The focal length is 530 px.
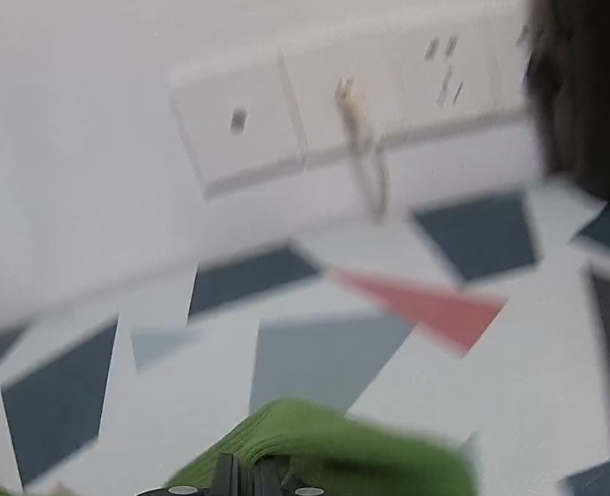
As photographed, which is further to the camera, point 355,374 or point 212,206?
point 212,206

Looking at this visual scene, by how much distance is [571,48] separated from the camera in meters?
0.355

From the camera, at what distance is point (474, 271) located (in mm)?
351

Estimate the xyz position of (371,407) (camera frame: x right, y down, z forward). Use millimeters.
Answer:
(36, 83, 272)

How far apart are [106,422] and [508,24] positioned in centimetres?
42.6

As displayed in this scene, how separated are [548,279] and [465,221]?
10.0 cm

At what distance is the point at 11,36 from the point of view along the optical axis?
34.2 centimetres

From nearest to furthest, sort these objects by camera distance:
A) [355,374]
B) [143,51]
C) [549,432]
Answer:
[549,432]
[355,374]
[143,51]

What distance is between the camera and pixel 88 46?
1.177ft

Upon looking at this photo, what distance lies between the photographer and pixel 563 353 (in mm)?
268

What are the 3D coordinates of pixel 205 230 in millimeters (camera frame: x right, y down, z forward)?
(-82, -15, 437)

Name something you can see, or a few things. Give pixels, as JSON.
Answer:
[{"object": "sweater", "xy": [356, 447]}]

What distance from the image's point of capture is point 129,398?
0.323 meters

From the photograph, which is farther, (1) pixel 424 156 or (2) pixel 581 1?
(1) pixel 424 156

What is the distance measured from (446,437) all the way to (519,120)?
297 millimetres

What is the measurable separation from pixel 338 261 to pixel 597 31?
0.268m

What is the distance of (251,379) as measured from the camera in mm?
313

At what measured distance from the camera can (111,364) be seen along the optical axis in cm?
36.0
